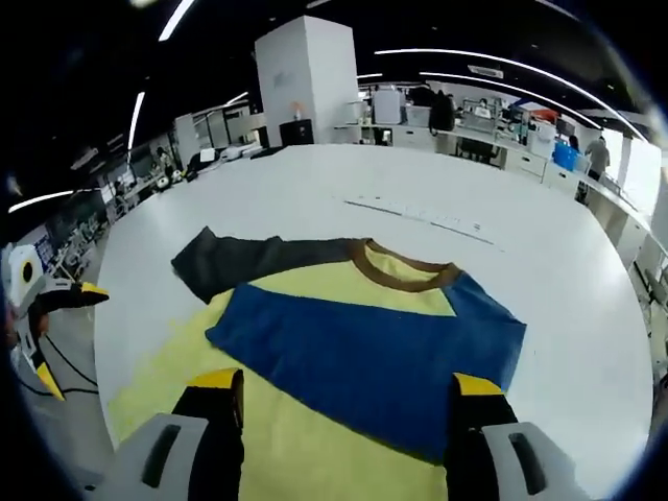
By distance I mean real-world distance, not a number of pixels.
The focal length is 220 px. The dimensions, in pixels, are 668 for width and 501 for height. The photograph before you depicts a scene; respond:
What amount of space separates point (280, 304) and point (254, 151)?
4.156 feet

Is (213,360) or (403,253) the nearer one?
(213,360)

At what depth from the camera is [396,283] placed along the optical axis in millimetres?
244

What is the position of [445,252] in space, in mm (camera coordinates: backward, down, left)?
(-285, -26, -143)

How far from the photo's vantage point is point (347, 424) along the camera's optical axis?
0.140 meters

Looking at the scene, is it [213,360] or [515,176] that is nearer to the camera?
[213,360]

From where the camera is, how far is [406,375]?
0.162 m

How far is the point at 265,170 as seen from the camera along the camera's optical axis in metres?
0.745

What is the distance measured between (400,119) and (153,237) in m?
2.292

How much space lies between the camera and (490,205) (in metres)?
0.392

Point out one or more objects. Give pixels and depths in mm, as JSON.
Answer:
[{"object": "long white strip", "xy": [418, 217], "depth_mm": 362}]

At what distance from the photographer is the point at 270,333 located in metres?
0.206

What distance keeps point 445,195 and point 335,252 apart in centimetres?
30.3

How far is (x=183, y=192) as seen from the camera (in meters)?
0.794

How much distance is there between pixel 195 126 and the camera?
3.762 metres

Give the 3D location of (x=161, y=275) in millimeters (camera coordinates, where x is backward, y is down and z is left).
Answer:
(-313, 7, 341)

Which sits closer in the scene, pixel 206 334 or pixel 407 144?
pixel 206 334

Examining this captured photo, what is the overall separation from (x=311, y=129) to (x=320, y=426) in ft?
9.276
